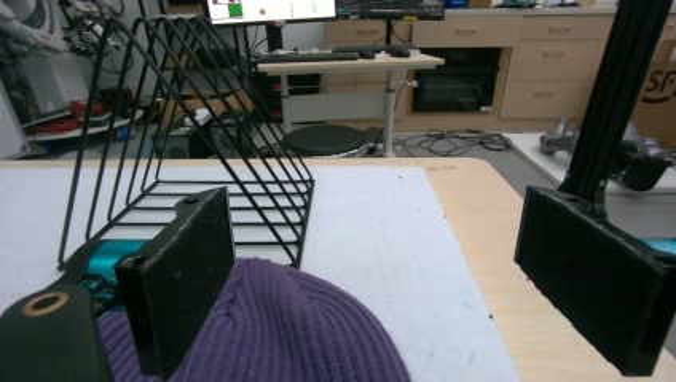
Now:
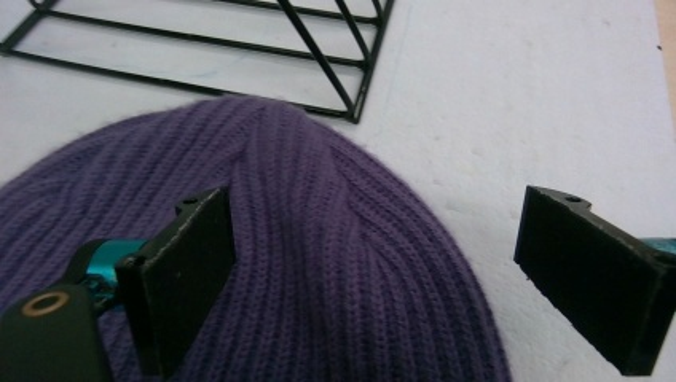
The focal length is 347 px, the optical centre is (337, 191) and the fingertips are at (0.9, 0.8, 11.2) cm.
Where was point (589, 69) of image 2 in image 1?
[414, 229]
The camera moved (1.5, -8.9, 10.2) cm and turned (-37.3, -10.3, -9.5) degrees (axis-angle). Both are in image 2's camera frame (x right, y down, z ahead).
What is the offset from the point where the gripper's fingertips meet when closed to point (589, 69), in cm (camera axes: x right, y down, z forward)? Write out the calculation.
In image 1: (414, 229)
Lens distortion: small
With the camera's turn undone = (414, 229) rotated by (37.3, 10.3, 9.5) degrees = (515, 0)
Disparity in x = 515 - 589 = -74 px
Pixels from centre = 515 - 337 = 178 px
Depth = (focal length × move right - pixels from centre × move ahead) / disparity = (347 × 1.5 - 178 × 10.2) / (-74) = (520.5 - 1815.6) / (-74) = -1295.1 / (-74) = 17.5 cm
Right of the camera ≈ 12.8 cm
Down from the camera ≈ -6.3 cm
From the fingertips = (right, down, depth) - fingertips = (12.8, -6.3, 17.5) - (0.9, 0.8, 11.2) = (11.9, -7.1, 6.3) cm
Between the fingers? no
